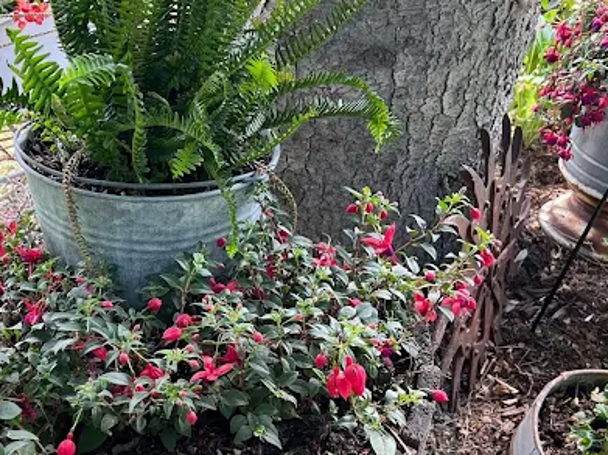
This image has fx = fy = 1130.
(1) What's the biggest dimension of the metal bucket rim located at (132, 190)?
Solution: approximately 0.28 m
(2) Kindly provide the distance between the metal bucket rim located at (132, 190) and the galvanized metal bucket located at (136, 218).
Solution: approximately 0.03 m
